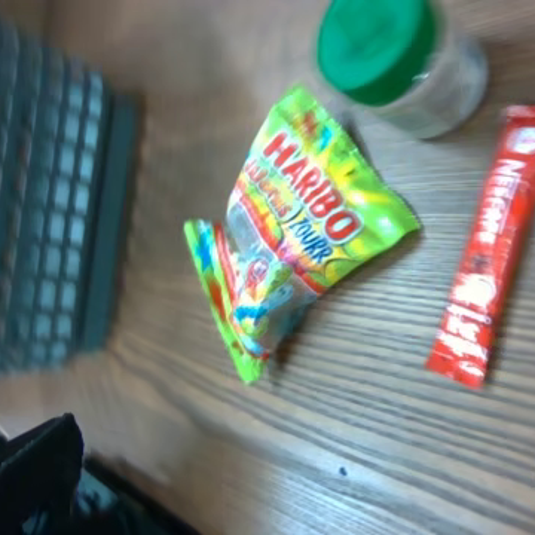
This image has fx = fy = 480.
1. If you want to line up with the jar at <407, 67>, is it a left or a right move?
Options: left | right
right
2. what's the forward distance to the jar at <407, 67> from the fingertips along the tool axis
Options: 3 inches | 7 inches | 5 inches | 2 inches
7 inches
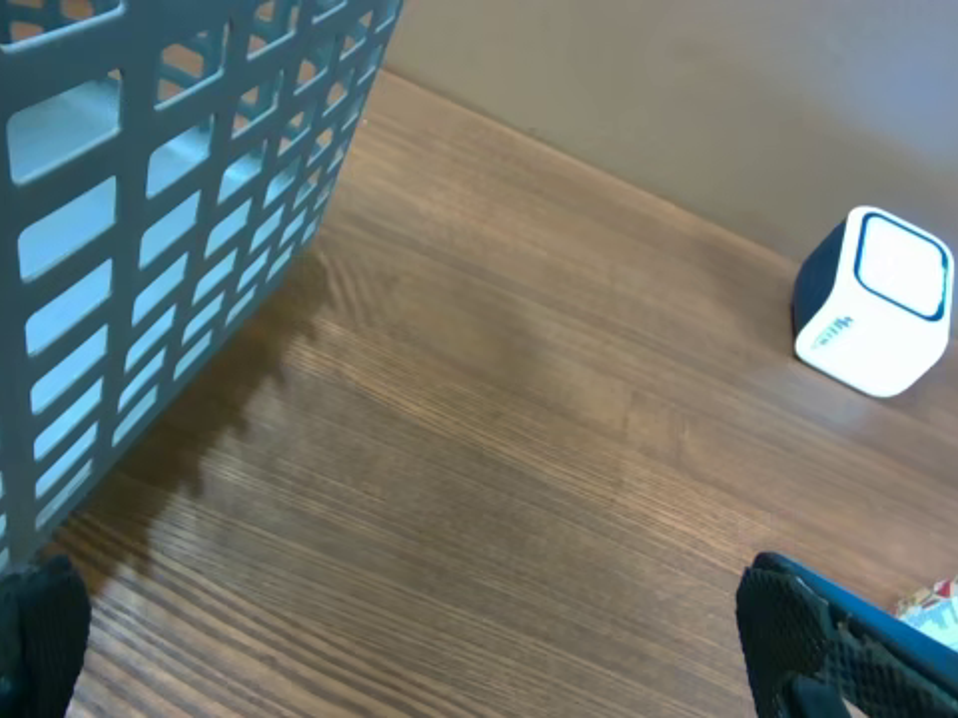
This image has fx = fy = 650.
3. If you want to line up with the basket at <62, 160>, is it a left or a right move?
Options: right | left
left
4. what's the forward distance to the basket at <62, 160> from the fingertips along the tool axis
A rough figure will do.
2 inches
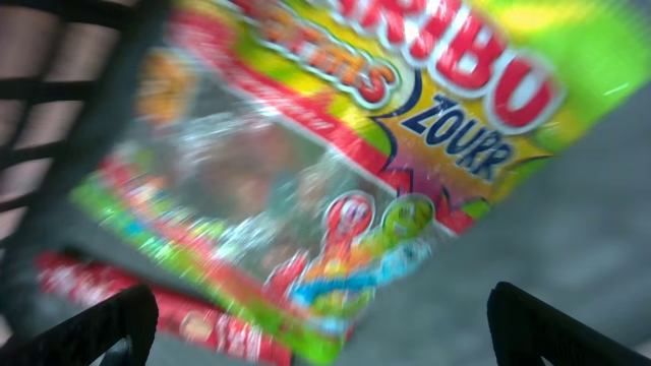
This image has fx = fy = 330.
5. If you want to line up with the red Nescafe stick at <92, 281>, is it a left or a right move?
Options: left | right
left
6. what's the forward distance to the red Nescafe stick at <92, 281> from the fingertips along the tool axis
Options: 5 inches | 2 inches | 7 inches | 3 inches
3 inches
